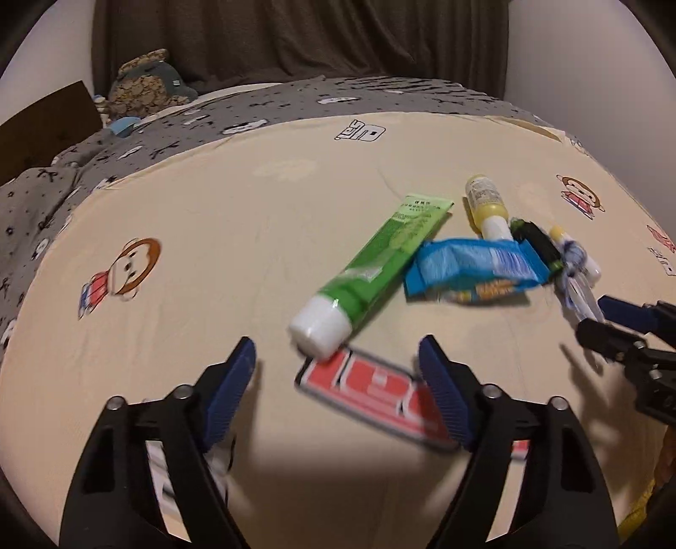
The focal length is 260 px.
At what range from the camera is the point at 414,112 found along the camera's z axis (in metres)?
0.41

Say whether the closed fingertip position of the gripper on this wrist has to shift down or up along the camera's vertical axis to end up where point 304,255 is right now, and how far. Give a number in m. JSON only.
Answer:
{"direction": "up", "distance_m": 0.047}

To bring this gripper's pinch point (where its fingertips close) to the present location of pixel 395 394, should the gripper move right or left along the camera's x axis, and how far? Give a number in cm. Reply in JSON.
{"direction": "right", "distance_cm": 2.8}

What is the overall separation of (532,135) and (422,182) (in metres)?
0.41

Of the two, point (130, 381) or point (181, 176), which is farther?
point (181, 176)

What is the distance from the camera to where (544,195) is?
0.774 ft

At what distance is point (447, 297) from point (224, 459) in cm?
15.5

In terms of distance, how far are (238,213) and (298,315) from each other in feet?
0.49

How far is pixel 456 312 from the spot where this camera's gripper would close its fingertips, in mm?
74

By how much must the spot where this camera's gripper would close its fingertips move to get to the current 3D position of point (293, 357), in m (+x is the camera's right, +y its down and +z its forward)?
(-0.024, 0.011, 0.003)

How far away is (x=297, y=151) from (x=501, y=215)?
9.90 inches

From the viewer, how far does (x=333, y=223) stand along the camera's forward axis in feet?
0.68

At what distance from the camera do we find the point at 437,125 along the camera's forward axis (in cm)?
37.0

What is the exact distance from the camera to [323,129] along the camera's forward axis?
35.7cm

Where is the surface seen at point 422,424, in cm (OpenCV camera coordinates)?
(4.0, 7.2, 10.5)

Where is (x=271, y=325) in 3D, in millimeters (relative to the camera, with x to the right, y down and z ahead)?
(-40, 31, 148)

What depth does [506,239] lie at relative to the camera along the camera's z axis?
0.521 feet

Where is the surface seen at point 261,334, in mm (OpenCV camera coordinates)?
(-45, 36, 144)

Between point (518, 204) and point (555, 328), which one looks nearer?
point (555, 328)

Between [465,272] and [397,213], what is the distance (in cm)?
8.0

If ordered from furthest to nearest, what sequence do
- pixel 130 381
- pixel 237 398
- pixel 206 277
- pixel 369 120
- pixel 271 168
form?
pixel 369 120 > pixel 271 168 > pixel 206 277 > pixel 130 381 > pixel 237 398

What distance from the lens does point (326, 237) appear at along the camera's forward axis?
0.642 ft

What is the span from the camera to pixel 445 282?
0.14 meters

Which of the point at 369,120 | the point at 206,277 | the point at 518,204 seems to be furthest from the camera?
the point at 369,120

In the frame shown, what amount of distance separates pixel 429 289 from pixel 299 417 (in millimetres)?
100

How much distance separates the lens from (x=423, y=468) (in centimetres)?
9.0
